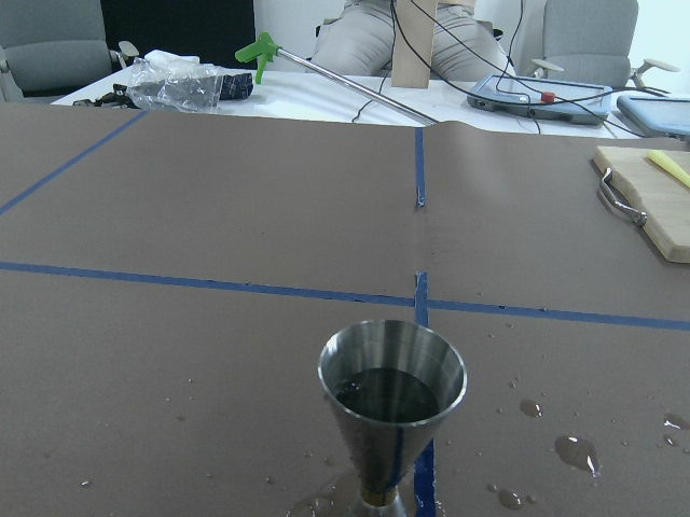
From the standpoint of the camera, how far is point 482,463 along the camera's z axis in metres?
0.27

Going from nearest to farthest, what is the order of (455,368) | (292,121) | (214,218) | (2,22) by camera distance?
(455,368)
(214,218)
(292,121)
(2,22)

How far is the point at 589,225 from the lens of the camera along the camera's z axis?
1.581ft

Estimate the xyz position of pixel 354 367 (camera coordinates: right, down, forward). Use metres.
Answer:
(0.003, 0.038, 0.180)

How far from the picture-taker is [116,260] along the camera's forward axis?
0.42 metres

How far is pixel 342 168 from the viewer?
58.6cm

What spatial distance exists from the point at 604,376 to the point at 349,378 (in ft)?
0.71

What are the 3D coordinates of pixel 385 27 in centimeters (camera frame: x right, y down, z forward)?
(11.7, -68.9, 147.5)

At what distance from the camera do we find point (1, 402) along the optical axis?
11.53 inches

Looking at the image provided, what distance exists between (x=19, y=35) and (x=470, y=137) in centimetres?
221.3

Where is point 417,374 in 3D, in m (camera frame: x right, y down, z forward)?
(0.026, 0.041, 0.181)

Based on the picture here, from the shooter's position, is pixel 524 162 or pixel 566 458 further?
pixel 524 162

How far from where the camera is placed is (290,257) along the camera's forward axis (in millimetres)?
426

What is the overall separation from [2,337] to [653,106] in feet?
4.05

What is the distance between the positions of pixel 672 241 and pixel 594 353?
16.6cm

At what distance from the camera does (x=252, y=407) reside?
0.961 feet

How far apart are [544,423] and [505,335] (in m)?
0.07

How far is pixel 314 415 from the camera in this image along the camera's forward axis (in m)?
0.29

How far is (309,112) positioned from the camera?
3.477ft

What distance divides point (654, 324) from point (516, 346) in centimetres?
11.0

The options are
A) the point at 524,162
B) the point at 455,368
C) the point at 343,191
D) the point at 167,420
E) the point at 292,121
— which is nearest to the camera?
the point at 455,368

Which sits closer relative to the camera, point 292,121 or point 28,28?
point 292,121
